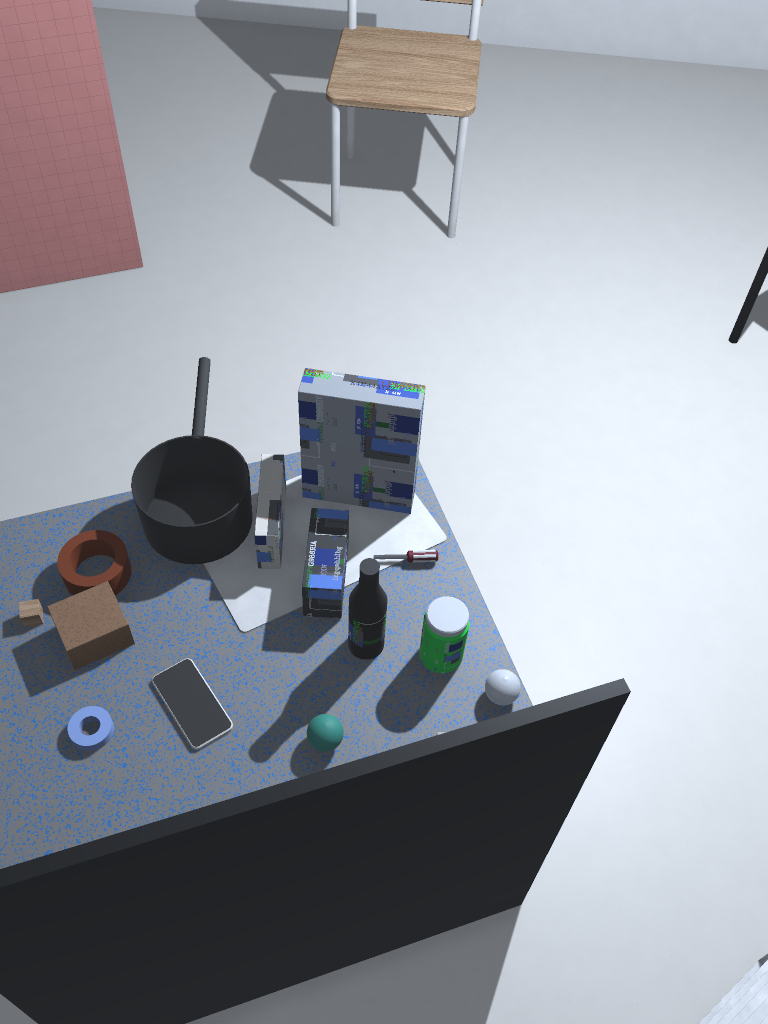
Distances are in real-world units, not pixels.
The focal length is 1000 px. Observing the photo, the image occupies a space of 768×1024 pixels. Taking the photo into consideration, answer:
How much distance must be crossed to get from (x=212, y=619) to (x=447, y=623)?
410mm

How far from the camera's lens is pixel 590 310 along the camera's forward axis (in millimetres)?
3083

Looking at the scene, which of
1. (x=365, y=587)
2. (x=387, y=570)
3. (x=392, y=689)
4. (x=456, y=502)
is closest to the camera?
(x=365, y=587)

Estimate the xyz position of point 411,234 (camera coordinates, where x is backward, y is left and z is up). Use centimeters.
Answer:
(-327.1, -9.0, 90.4)

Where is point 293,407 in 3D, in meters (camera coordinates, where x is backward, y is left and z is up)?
(-2.797, 0.252, 0.291)

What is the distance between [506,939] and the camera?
1974 mm

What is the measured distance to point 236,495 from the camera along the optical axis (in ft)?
6.016

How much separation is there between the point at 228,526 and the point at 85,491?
3.394 ft

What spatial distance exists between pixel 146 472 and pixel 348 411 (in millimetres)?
392

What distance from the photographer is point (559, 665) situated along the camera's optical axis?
7.686 ft

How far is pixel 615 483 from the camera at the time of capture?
267.7 centimetres

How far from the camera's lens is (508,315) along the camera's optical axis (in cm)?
305.6

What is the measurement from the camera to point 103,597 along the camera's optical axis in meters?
1.627

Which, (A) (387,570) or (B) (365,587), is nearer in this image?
(B) (365,587)

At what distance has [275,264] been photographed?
3157 mm

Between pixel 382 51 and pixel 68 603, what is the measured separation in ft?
7.166

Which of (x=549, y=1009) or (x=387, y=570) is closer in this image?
(x=387, y=570)
